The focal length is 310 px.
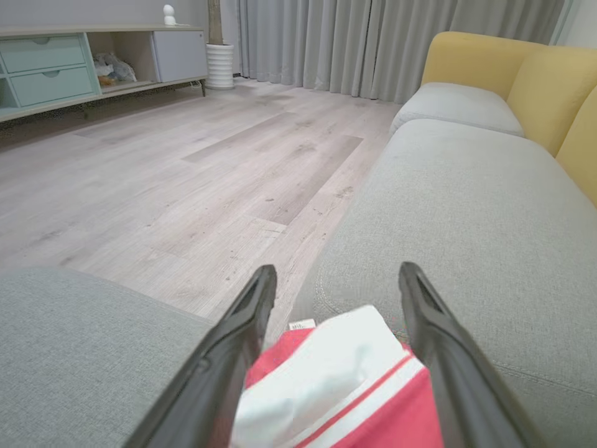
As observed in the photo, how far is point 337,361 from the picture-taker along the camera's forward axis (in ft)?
0.678

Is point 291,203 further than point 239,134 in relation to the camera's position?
No

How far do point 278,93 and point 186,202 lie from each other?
84.43 inches

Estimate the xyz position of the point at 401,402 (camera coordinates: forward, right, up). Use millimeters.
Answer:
(189, 68, -119)

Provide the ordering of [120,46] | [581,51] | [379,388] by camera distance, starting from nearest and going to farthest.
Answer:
[379,388], [581,51], [120,46]

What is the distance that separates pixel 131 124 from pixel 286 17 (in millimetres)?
2015

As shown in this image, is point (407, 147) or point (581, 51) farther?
point (581, 51)

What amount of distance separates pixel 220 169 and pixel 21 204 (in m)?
0.742

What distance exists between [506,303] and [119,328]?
447 mm

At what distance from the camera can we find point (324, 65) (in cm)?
322.9

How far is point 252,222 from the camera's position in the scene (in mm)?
1161

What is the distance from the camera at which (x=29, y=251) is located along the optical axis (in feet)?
3.258

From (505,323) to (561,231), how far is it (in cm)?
29.8

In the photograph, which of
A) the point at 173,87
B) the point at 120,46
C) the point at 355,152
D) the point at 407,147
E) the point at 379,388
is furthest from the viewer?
the point at 173,87

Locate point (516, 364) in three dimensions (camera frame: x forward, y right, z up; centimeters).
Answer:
(31.4, 25.1, -16.1)

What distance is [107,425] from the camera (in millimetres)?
228

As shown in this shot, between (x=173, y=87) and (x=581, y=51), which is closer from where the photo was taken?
(x=581, y=51)

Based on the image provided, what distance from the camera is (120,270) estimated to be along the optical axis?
0.925 m

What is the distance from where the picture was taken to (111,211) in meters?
1.191

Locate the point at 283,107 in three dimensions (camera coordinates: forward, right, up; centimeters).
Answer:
(261.2, -11.6, 94.1)

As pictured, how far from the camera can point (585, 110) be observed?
0.931m

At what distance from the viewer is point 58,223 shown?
3.668ft

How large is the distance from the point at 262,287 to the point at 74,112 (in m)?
2.672
